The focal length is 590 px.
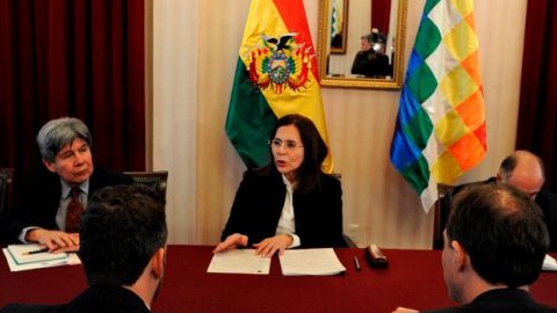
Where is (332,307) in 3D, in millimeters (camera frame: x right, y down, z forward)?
(158, 443, 1721)

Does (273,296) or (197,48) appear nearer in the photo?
(273,296)

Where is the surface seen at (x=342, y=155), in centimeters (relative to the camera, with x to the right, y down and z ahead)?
(42, 0, 386)

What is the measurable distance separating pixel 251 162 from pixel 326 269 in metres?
1.59

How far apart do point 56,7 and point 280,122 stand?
1491 mm

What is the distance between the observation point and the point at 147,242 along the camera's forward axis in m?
1.15

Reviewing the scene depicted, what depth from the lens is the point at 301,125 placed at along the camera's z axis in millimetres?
2705

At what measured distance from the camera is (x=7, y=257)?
2084mm

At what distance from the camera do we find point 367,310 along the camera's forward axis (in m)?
1.71

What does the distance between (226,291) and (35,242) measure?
88cm

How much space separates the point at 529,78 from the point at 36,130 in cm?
303

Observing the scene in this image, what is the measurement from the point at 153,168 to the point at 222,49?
2.80 ft

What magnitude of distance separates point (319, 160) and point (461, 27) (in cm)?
140

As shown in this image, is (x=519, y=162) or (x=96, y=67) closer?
(x=519, y=162)

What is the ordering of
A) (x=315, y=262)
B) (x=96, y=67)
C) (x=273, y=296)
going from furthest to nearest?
(x=96, y=67), (x=315, y=262), (x=273, y=296)

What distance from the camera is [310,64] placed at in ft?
11.5

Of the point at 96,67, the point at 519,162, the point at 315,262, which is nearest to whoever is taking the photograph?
the point at 315,262

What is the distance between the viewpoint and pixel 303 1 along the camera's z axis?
3627 millimetres

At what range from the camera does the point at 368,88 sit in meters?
3.75

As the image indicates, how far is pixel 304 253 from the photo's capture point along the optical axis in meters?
2.23

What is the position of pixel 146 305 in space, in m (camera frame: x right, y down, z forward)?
(-0.25, 0.29, 1.14)

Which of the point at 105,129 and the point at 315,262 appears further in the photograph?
the point at 105,129

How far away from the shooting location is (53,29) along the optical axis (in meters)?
3.28
